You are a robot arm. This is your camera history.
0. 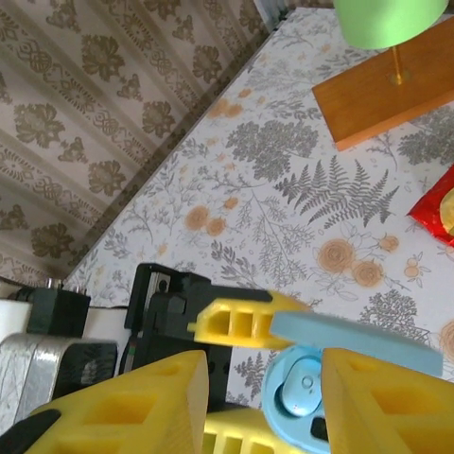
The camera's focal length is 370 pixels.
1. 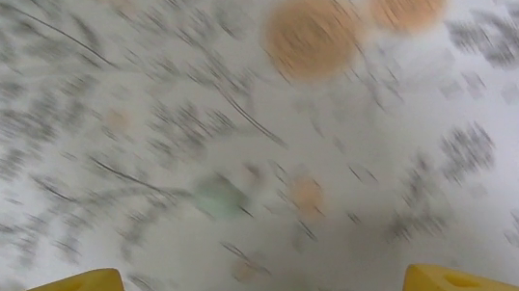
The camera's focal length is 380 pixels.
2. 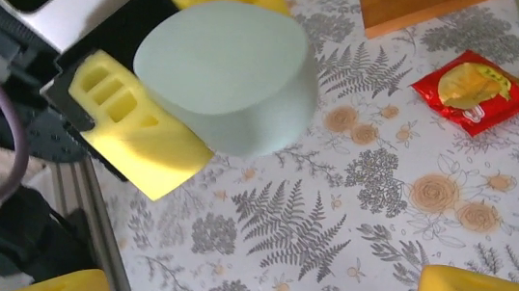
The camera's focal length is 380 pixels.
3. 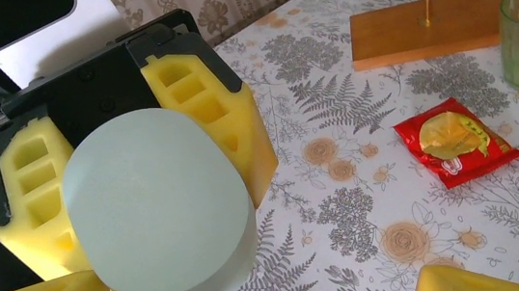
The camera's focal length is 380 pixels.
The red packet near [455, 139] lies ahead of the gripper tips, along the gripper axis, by twenty-seven centimetres.
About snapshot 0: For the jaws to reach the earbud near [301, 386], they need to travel one centimetre right, four centimetres down and three centimetres forward.
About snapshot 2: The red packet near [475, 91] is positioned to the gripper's right.
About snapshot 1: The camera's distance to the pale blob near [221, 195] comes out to sixteen centimetres.
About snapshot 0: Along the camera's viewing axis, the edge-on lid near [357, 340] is eleven centimetres out.
